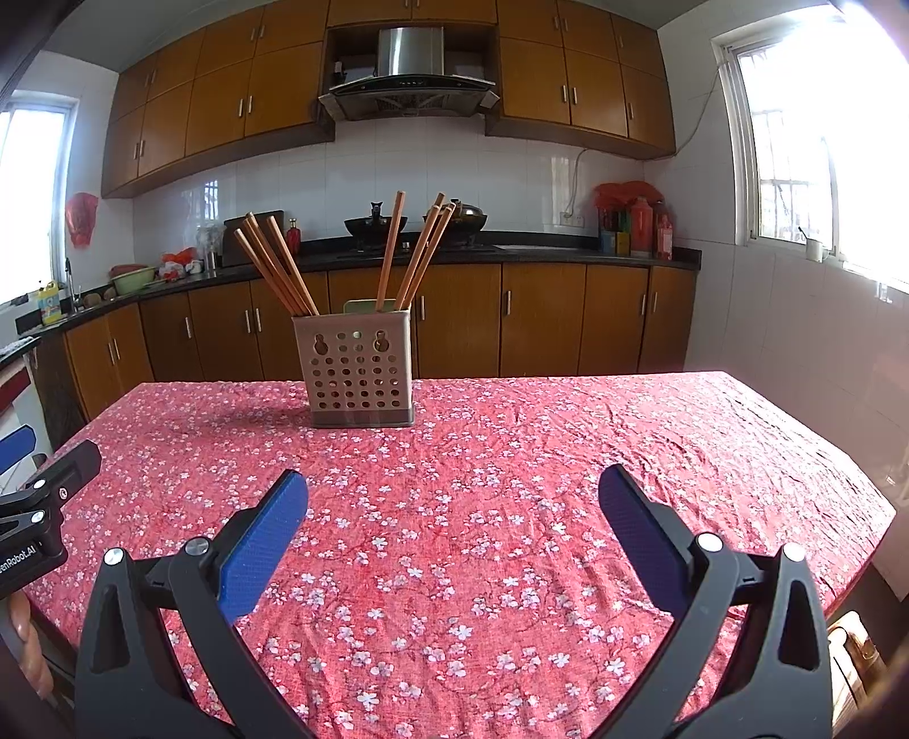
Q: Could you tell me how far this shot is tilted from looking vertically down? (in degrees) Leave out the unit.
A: 68
